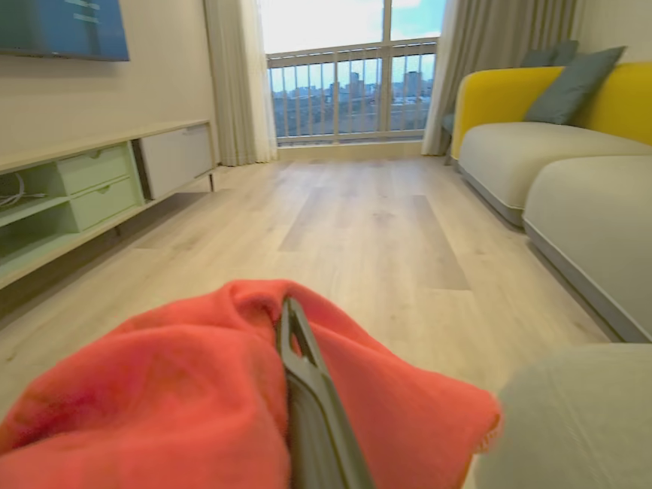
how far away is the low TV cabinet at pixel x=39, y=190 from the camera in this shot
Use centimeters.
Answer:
135.4 cm.
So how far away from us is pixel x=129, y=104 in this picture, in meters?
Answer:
2.268 m.
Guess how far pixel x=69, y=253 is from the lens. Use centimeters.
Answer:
174.3 cm.
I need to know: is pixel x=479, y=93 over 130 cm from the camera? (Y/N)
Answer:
Y.
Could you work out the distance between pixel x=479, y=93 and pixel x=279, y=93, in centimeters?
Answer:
202.2 cm.
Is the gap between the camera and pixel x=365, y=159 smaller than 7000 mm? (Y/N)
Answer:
Y.
